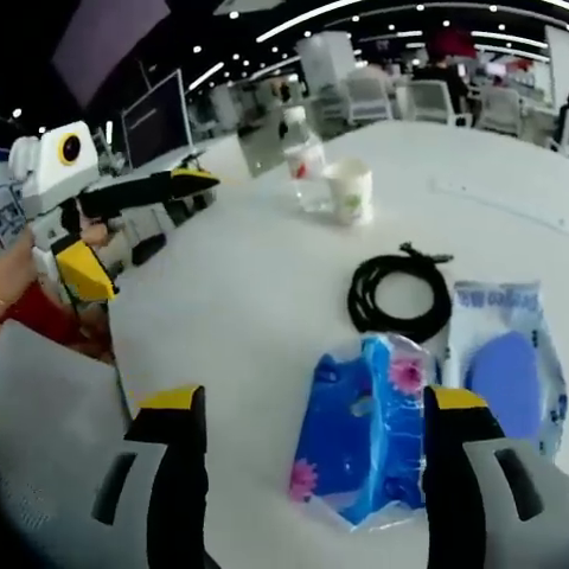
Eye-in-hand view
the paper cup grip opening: 5.5 cm.
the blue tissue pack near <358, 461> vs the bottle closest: The blue tissue pack.
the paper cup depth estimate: 32.3 cm.
